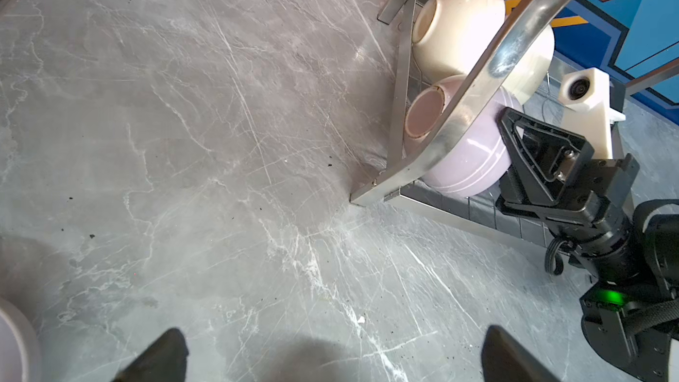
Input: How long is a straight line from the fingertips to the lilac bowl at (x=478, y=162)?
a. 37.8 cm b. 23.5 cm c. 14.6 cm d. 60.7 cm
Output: b
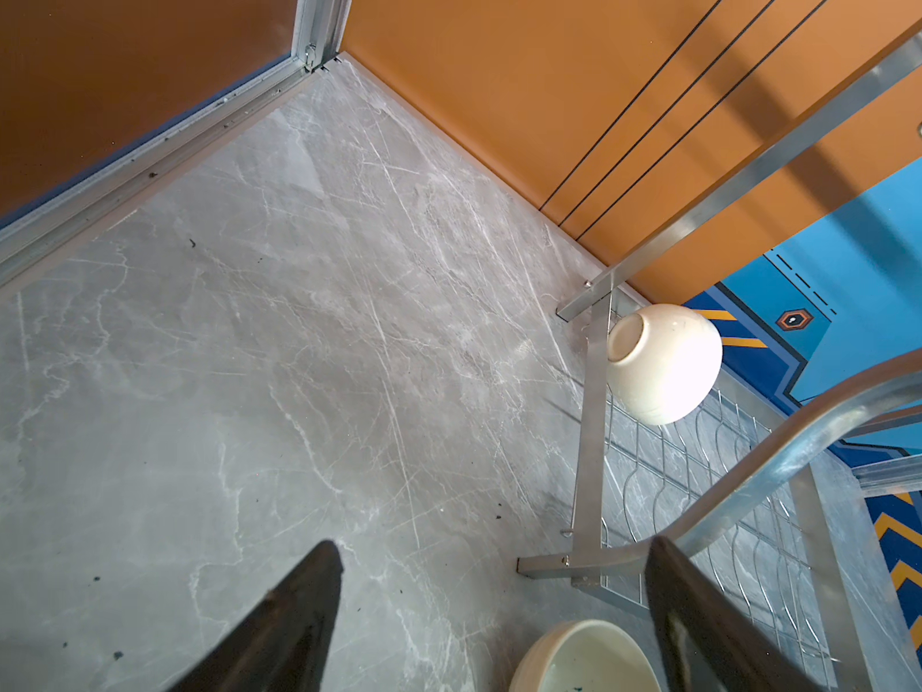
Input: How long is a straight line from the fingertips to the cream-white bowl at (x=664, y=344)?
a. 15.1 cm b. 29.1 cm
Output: b
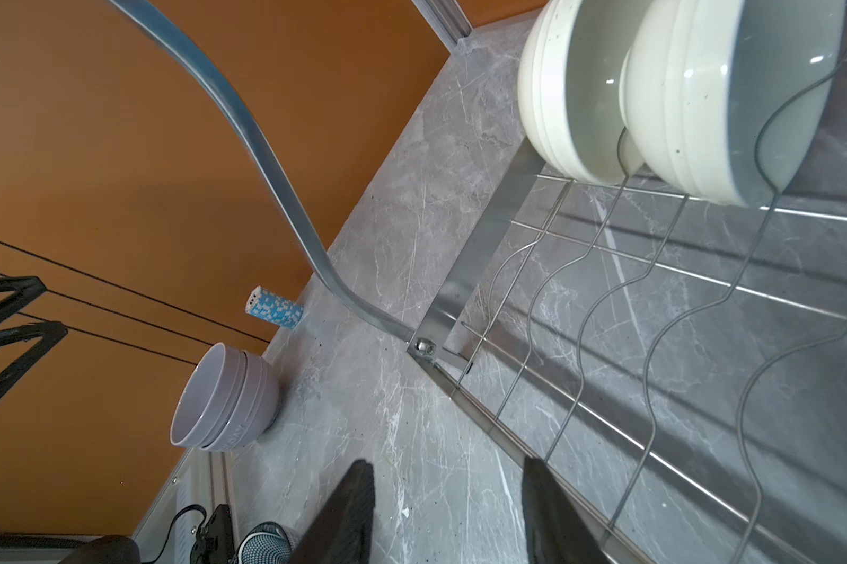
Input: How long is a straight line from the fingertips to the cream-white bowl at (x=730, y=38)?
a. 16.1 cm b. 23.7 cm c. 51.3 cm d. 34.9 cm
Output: a
